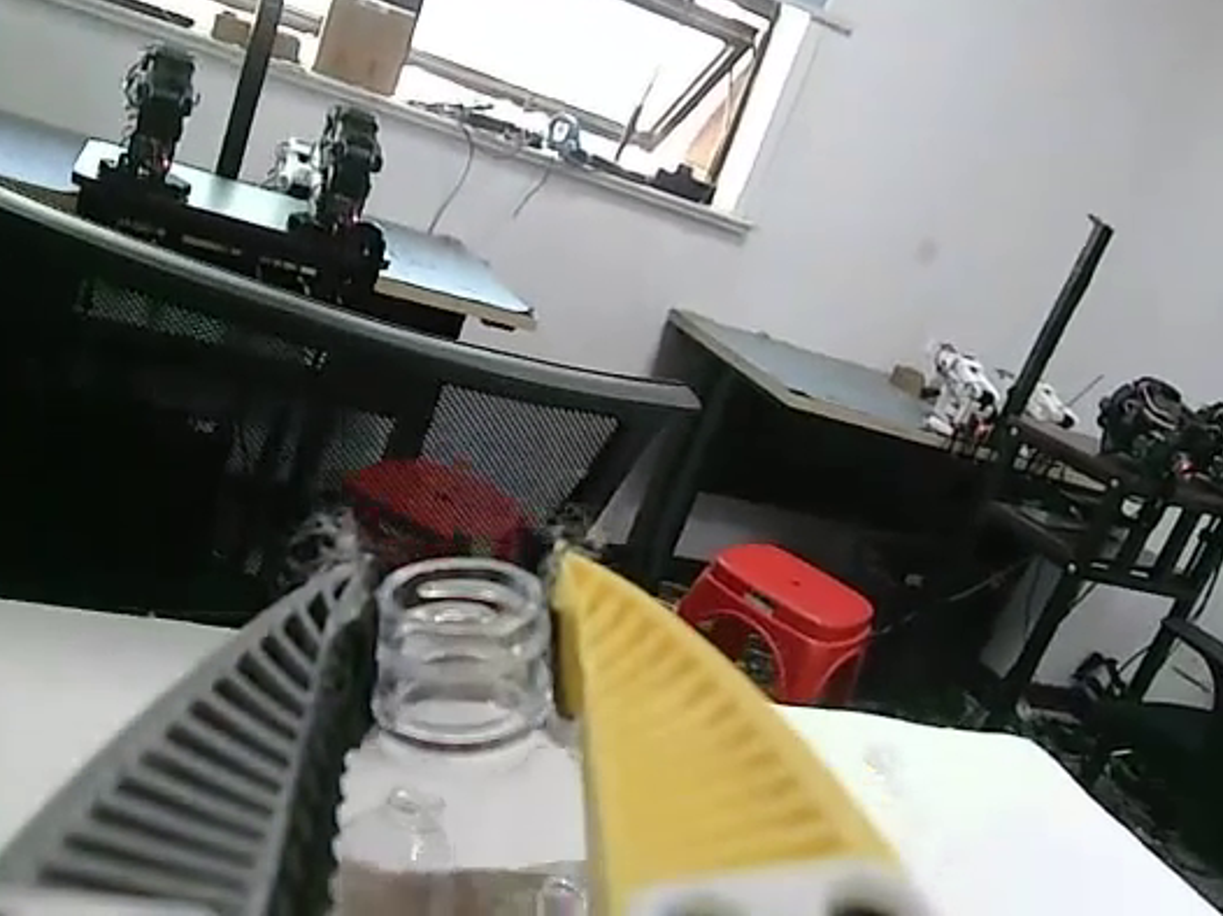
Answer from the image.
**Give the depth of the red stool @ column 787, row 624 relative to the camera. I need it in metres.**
About 1.822 m from the camera.

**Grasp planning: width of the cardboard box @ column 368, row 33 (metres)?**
Probably around 0.171 m.

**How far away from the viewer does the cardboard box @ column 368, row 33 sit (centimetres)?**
That's 213.3 cm.

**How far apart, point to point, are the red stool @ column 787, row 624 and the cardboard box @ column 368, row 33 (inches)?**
I'd say 54.1 in.

